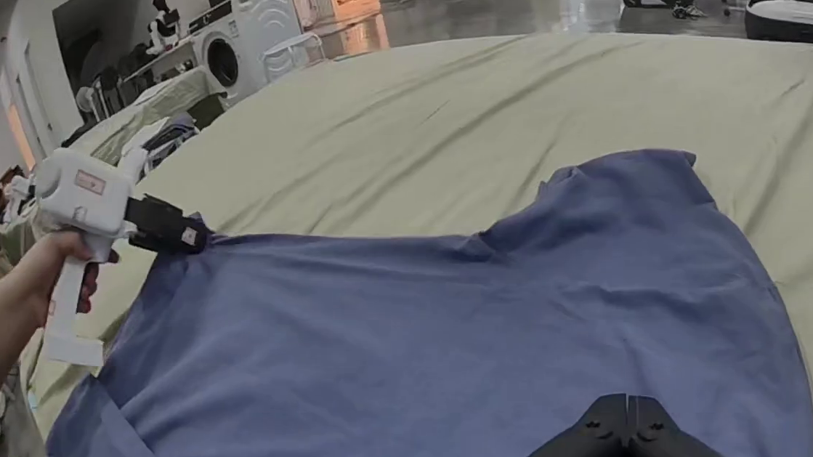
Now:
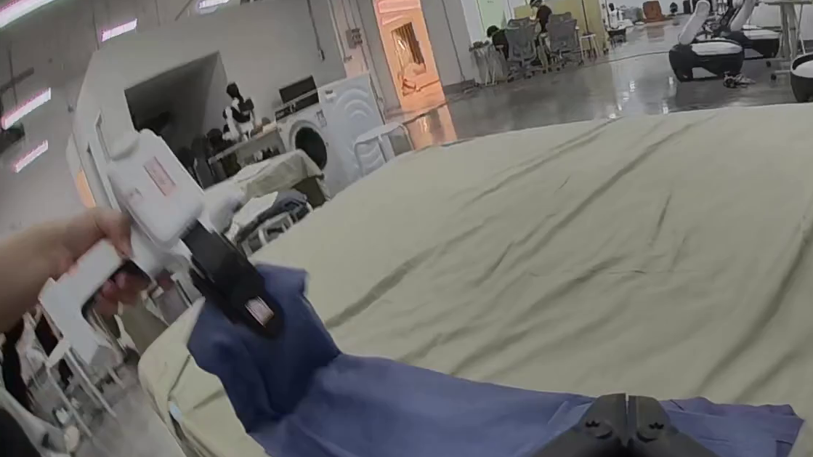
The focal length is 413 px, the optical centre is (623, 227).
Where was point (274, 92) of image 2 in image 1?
[202, 1]
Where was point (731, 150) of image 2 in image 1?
[653, 85]
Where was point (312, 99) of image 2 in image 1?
[226, 8]
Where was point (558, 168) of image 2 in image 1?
[434, 93]
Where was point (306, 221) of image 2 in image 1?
[177, 156]
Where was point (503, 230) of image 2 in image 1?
[336, 180]
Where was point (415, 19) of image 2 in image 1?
out of view
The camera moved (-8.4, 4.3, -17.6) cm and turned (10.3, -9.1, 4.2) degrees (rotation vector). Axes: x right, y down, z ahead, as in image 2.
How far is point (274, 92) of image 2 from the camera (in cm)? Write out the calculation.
Match in image 1: (202, 1)
Lens distortion: too large to triangulate
Estimated depth ≈ 532.6 cm
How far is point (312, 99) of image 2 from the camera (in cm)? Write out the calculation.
Match in image 1: (226, 8)
Lens distortion: too large to triangulate
Estimated depth ≈ 220.8 cm
